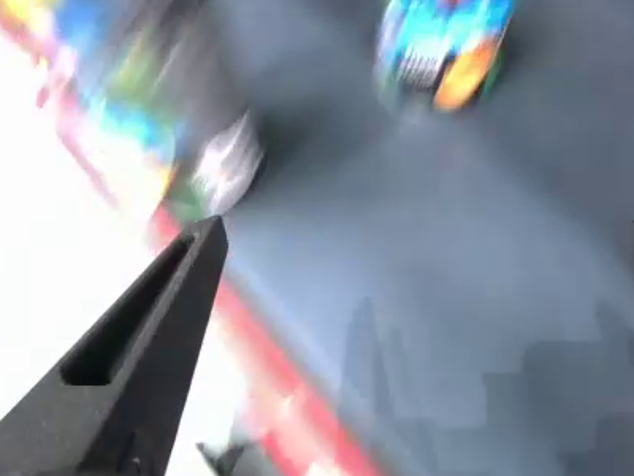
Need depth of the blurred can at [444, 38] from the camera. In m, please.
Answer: 0.23
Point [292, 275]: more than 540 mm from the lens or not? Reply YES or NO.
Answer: NO
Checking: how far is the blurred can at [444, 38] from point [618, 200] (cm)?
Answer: 11
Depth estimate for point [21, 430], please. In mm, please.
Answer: 76
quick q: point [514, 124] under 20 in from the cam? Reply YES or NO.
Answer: YES
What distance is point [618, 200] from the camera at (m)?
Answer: 0.23
